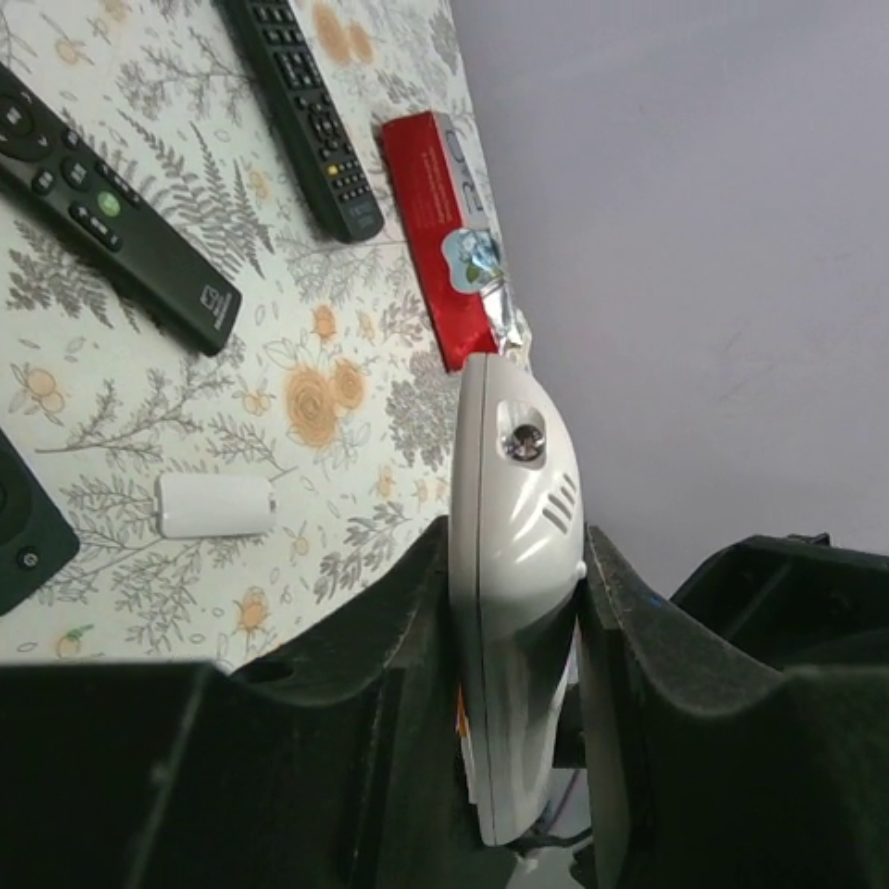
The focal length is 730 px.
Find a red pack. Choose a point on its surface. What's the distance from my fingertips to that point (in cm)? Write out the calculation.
Where the fingertips would meet: at (521, 539), depth ~ 14.9 cm
Red pack: at (438, 199), depth ~ 52.0 cm
Ahead = object depth - fingertip depth = 52.0 - 14.9 = 37.1 cm
Right of the fingertips ~ -6.3 cm
Down from the fingertips ~ -19.9 cm
Distance = sqrt(ahead**2 + right**2 + down**2) = sqrt(37.1**2 + (-6.3)**2 + (-19.9)**2) = 42.6 cm
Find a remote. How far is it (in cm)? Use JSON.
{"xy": [13, 134], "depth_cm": 24.6}
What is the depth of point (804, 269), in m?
0.690
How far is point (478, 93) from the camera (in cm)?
74.6
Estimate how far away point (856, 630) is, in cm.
18.5
